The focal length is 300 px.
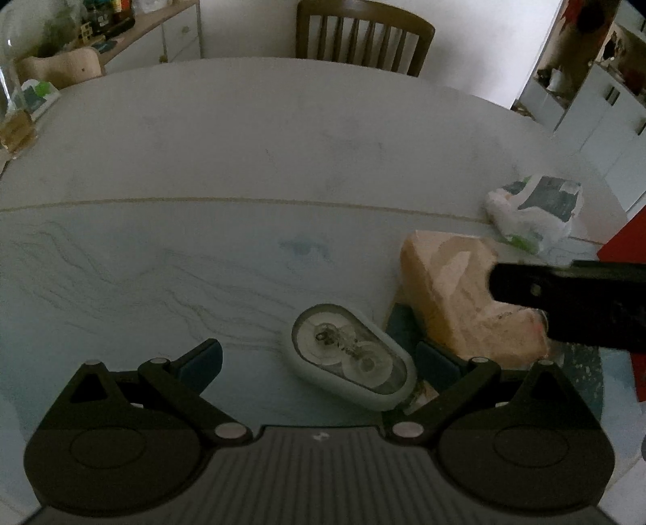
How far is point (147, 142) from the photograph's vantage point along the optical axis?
0.258 m

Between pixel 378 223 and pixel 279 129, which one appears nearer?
pixel 378 223

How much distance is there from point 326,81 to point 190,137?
202 millimetres

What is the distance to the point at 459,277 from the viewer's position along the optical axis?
0.176m

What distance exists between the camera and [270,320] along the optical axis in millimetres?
185

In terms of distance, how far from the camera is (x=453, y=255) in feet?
0.620

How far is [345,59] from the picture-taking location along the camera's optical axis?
35.20 inches

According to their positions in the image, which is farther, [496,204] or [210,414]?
[496,204]

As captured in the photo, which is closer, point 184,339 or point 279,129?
point 184,339

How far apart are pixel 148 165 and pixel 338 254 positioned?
0.650 ft

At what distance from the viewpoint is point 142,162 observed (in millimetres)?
242

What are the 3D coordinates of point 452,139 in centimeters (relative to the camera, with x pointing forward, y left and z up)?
(31.7, -16.1, 15.6)

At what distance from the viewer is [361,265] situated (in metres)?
0.213

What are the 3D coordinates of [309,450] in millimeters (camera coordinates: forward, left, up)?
(55, 2, -38)

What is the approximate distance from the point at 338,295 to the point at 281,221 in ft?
0.237

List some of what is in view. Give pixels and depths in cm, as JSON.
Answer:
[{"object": "oval tape dispenser", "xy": [352, 356], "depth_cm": 15.6}]

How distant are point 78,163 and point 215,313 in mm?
254

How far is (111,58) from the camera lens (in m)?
0.363
